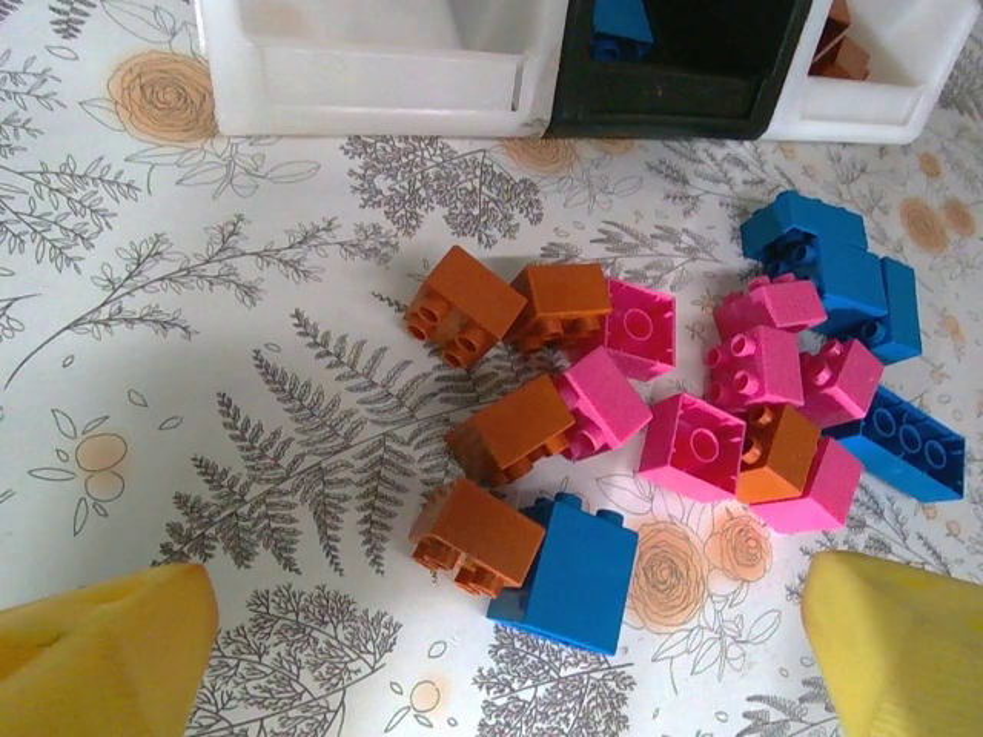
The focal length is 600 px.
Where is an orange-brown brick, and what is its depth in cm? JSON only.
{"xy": [466, 307], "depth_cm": 19.6}
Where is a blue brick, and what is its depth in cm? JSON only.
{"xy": [572, 599], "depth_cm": 17.9}
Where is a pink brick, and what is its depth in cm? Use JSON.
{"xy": [695, 441], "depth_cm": 23.0}
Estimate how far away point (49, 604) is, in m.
0.078
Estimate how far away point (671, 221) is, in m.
0.286
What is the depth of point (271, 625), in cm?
17.6
